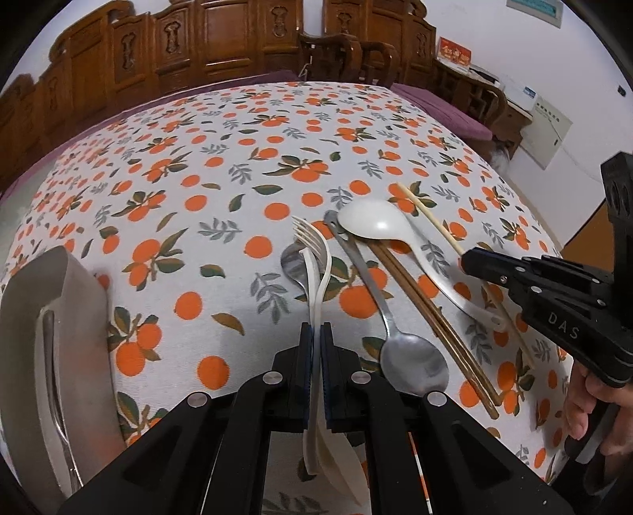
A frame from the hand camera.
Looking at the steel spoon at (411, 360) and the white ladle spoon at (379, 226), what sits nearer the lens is the steel spoon.
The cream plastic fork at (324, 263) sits 0.17 m from the camera.
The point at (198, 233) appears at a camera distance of 0.18 m.
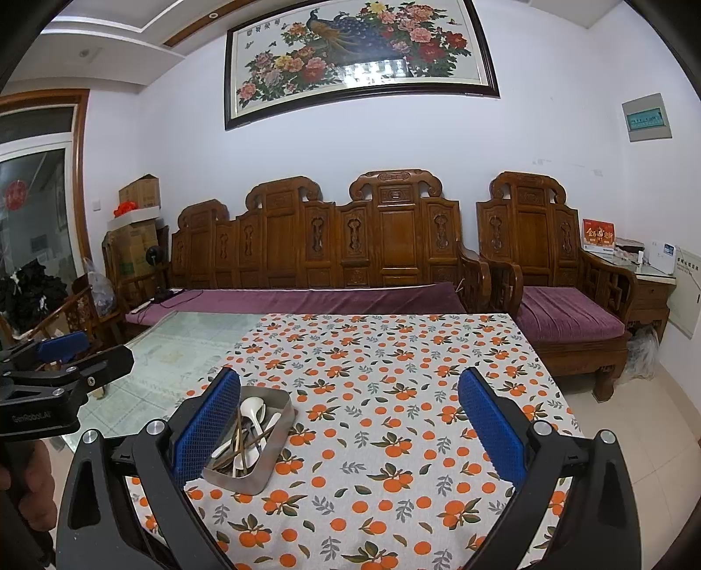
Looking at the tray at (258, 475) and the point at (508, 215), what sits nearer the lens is the tray at (258, 475).
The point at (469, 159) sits 1.28 m from the camera.
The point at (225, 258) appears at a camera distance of 1.72 m.
